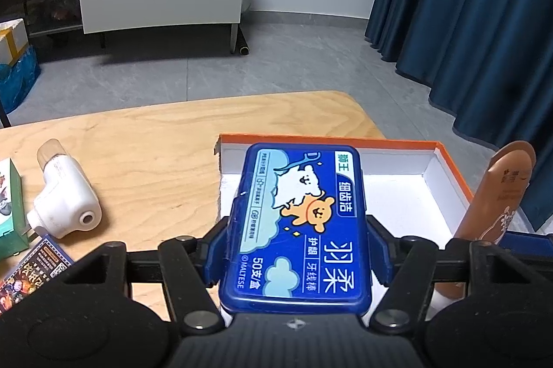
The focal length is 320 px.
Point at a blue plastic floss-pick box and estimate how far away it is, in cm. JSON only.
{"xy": [300, 226], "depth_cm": 12.6}
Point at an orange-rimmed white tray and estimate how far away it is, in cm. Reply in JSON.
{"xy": [443, 176], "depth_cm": 31.3}
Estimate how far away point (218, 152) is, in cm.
28.8
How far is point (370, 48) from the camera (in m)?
1.626
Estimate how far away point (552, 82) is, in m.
0.746
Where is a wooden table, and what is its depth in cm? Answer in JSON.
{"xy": [148, 139], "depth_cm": 32.9}
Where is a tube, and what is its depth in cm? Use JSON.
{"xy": [501, 196], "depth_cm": 15.9}
